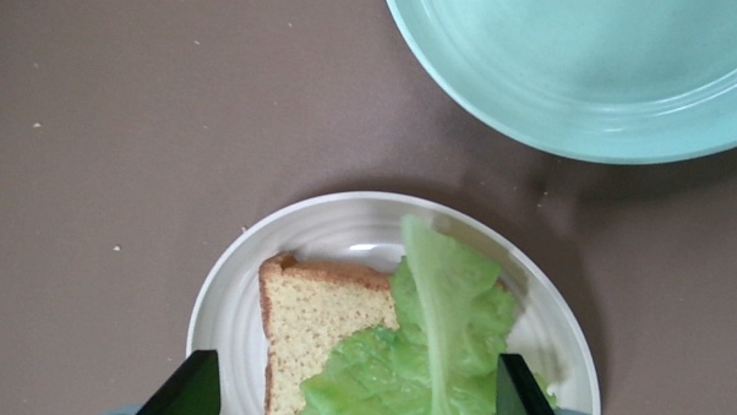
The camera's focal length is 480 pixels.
Sweeping a ruler's edge top-to-bottom across the picture, which object does it meet first, the lettuce at [400, 400] or the slice at [316, 302]?

the slice

In image coordinates where y increases downward, which object has the bigger y value: the slice at [316, 302] or the lettuce at [400, 400]?

the lettuce

The mint-green plate at [605, 27] would end up on which side, right or left, if the picture were turned through 180°?

left

